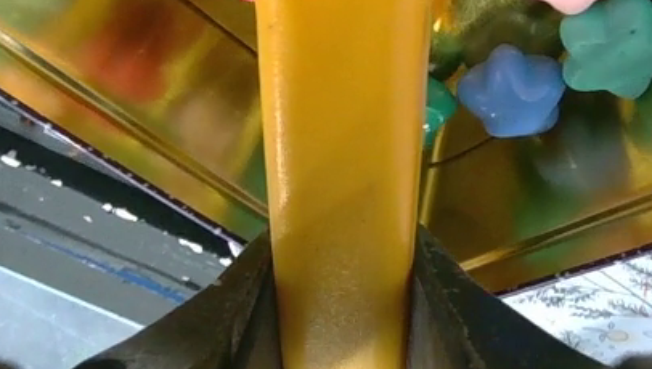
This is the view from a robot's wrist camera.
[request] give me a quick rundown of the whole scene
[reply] A long, smooth yellow-orange object runs down the middle, between dark gripper fingers at the bottom. Behind it is a shiny gold surface with ridges, with small blue, green and pink pieces toward the top right. There's a scuffed dark grey edge on the left and a white patterned surface with plant-like line drawings at the lower right.
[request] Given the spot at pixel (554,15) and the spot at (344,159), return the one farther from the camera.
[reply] spot at pixel (554,15)
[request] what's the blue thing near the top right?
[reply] a small flower- or star-shaped piece
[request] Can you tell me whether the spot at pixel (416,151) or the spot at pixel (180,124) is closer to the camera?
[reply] spot at pixel (416,151)
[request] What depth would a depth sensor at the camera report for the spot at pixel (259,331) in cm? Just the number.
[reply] 10.0
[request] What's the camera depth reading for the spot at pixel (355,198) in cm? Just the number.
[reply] 9.9
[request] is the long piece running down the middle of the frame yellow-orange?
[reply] yes, yellow-orange
